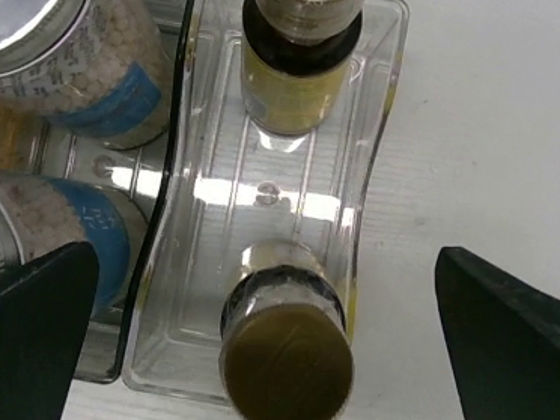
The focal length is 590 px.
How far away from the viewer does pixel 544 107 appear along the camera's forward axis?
0.917ft

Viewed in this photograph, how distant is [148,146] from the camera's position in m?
0.278

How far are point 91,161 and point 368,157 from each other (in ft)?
0.430

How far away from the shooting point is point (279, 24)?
5.78 inches

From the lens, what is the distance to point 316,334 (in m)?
0.124

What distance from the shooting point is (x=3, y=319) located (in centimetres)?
10.5

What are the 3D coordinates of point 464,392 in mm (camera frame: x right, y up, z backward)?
(40, -40, -129)

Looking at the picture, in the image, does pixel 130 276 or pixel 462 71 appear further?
pixel 462 71

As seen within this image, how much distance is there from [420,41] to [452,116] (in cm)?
4.0

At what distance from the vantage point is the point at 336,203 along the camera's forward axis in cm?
27.8

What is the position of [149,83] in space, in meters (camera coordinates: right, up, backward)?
(-0.048, 0.046, -0.214)

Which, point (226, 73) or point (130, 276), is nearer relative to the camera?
point (130, 276)

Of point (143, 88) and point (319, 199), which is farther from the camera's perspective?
point (319, 199)

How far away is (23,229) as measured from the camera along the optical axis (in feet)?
0.471

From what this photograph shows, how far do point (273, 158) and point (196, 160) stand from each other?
36 millimetres

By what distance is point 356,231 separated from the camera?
0.278 m

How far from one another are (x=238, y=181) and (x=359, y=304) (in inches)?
3.19
